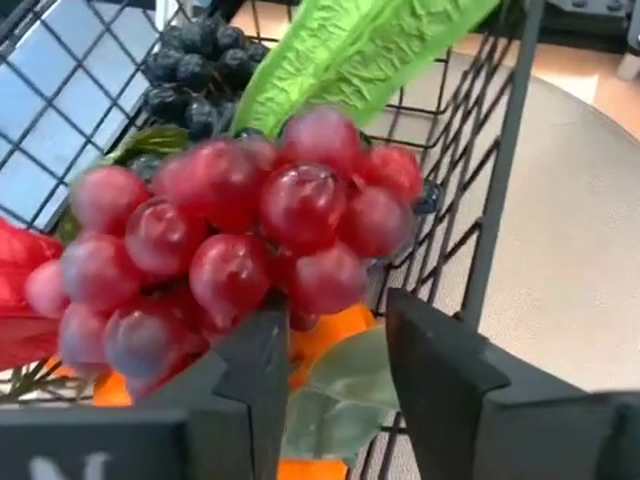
- What's the range from the camera to the spot at (235, 223)?
- roughly 9.9 cm
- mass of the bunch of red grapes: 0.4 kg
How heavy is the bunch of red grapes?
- 0.4 kg
- Taking 10 cm as the threshold, is the spot at (623, 247) beyond it from the camera?
- yes
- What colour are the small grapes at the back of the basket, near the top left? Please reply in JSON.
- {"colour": "black"}
- Tell me the distance from the viewpoint to the spot at (363, 55).
- roughly 19.0 cm
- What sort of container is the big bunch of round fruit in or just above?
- a black wire basket
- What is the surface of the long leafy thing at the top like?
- It is crinkled, with raised, vein-like wrinkles.
